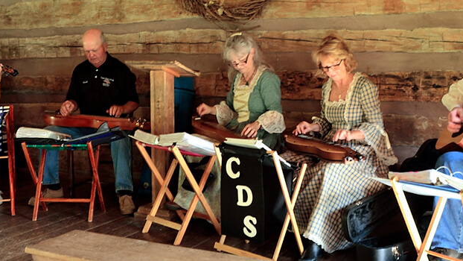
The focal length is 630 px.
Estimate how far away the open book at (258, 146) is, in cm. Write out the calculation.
Endpoints: (225, 139), (291, 165)
Physical size ~ 37.8 cm
Size in pixels = sqrt((291 - 225)**2 + (165 - 139)**2) = 71 px
Depth = focal length * physical size / size in pixels = 630 * 37.8 / 71 = 335.4 cm
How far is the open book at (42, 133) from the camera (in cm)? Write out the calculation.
Endpoints: (15, 133), (70, 135)
Physical size ~ 37.5 cm
Size in pixels = sqrt((70 - 15)**2 + (135 - 133)**2) = 55 px
Depth = focal length * physical size / size in pixels = 630 * 37.5 / 55 = 429.5 cm
